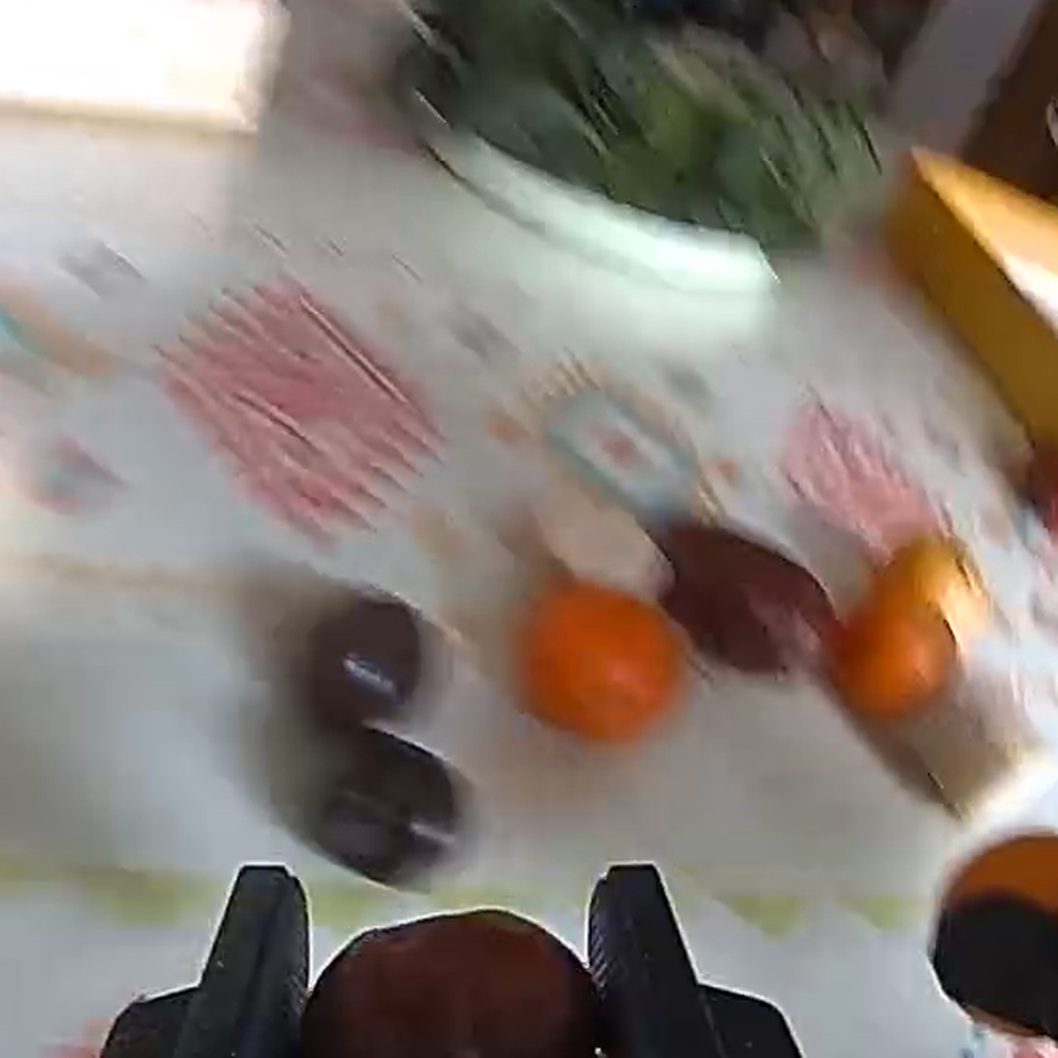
**If the camera stays put, does the yellow tray seen at column 969, row 232 need to go right or left to end up horizontally centred?**
left

**Could you check if the yellow tray seen at column 969, row 232 is to the left or right of the orange seen at column 597, row 655 in this image?**
right

**Is the orange seen at column 597, row 655 too wide to fit in a gripper that opens to 2 in? Write 1 for yes and 0 for no.**
0

